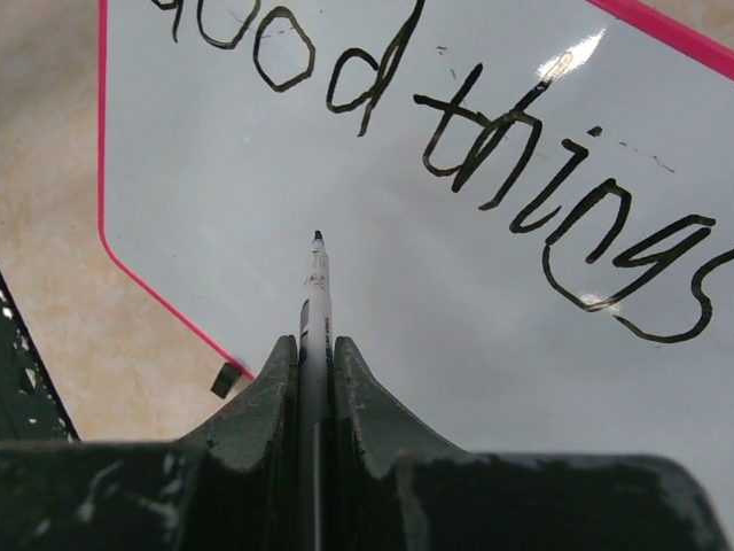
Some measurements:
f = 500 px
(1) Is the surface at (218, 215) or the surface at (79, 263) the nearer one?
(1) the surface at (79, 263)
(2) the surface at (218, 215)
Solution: 2
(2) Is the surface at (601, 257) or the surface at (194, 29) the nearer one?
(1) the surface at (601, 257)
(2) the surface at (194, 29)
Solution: 1
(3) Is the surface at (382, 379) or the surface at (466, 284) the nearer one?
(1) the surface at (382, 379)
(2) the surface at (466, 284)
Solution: 2
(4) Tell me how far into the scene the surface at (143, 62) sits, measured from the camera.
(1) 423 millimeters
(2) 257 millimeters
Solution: 2
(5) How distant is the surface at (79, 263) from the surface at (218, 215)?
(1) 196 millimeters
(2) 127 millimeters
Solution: 1
